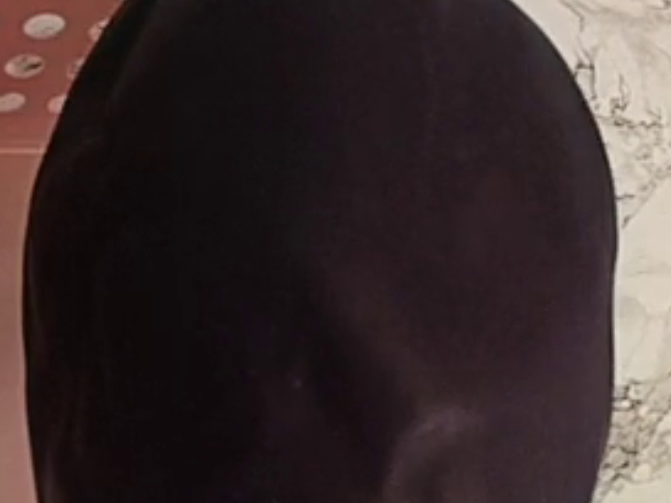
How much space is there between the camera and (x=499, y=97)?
7.7cm

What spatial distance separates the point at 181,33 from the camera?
2.91 inches

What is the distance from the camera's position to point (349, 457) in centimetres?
6.2

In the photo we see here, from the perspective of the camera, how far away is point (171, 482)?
65 mm

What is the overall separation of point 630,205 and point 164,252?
333mm

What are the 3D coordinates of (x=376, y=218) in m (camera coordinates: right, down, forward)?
(0.003, -0.003, 0.068)

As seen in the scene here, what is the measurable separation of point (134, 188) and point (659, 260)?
341 millimetres

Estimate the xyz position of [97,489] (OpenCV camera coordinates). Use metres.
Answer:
(-0.020, 0.020, 0.068)

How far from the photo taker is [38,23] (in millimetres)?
160

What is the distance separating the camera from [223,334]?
65mm

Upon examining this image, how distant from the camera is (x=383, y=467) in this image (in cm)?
6.2

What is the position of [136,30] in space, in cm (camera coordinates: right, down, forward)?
(-2.0, -2.2, 7.9)

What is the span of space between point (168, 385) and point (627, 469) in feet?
0.929

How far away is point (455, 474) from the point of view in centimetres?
6.4

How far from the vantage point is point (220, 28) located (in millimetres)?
73

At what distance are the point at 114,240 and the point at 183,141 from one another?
1.0 centimetres

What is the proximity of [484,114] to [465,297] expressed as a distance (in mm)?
18

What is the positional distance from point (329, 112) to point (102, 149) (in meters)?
0.021
